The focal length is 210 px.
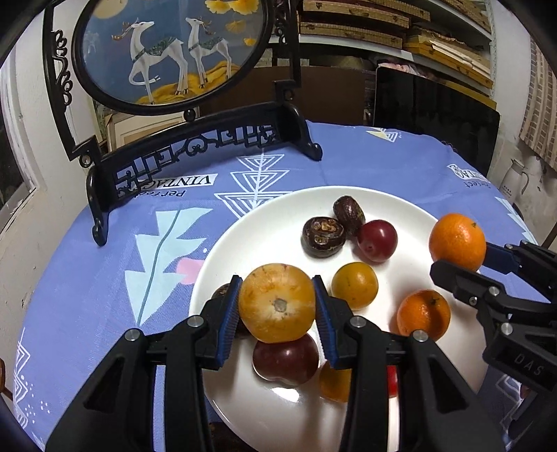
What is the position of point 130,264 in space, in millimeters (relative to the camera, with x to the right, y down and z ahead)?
(-166, 41, 202)

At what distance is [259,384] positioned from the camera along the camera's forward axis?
115 mm

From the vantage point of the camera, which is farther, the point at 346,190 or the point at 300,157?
the point at 300,157

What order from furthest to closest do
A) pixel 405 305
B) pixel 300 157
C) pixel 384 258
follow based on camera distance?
pixel 300 157 > pixel 384 258 > pixel 405 305

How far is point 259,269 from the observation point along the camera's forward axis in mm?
104

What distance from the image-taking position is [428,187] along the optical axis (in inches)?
10.98

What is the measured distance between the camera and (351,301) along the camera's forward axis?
139 millimetres

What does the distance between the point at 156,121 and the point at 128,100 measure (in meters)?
0.895

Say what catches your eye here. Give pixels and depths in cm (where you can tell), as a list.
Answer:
- white plate [265, 240]: 19.7 cm
- white jug [517, 177]
- small yellow fruit [354, 285]: 13.8 cm
- large yellow-orange fruit [277, 303]: 9.4 cm
- dark red plum [285, 360]: 10.0 cm
- dark screen [435, 115]: 74.6 cm

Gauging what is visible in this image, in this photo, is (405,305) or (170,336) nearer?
(170,336)

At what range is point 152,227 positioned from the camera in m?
0.242

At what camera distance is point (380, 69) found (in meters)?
0.682

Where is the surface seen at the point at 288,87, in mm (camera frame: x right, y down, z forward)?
(21, -243, 310)

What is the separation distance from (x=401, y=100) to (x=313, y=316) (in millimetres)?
1094

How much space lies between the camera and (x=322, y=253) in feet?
0.601

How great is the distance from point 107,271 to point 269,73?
1.004m

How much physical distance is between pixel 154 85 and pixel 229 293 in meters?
0.295

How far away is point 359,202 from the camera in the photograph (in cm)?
21.8
